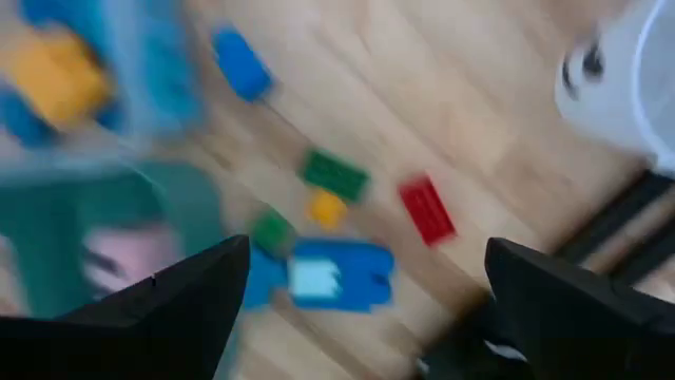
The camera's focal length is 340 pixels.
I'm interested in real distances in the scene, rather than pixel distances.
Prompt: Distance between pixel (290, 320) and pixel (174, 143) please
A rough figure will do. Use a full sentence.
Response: The vector from pixel (290, 320) to pixel (174, 143) has a length of 9 in.

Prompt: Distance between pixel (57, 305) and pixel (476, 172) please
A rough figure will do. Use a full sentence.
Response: The vector from pixel (57, 305) to pixel (476, 172) has a length of 17 in.

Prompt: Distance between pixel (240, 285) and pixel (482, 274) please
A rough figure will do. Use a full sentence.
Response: The vector from pixel (240, 285) to pixel (482, 274) has a length of 13 in.

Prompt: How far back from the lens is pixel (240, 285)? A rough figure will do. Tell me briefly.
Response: Measured from the camera, pixel (240, 285) is 4 in away.

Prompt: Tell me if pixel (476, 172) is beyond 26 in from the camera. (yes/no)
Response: No

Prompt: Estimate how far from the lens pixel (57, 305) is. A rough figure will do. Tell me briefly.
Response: The image puts pixel (57, 305) at a depth of 13 in.

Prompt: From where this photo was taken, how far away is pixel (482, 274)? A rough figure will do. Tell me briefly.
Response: The distance from the camera to pixel (482, 274) is 14 in.

